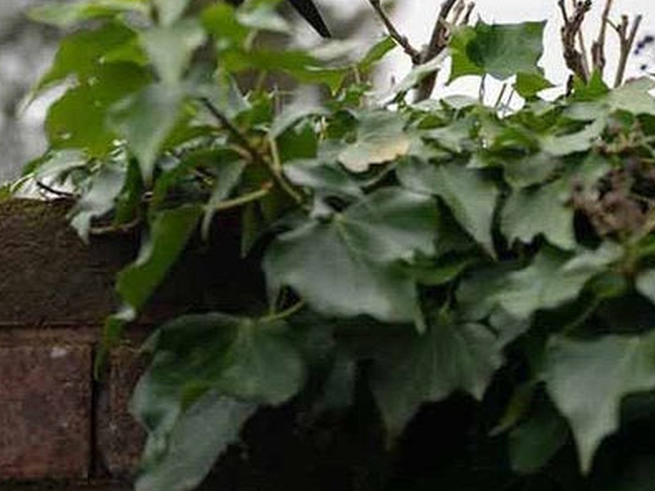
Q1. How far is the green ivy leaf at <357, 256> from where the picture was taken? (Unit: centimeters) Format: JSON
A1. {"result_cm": 100.3}

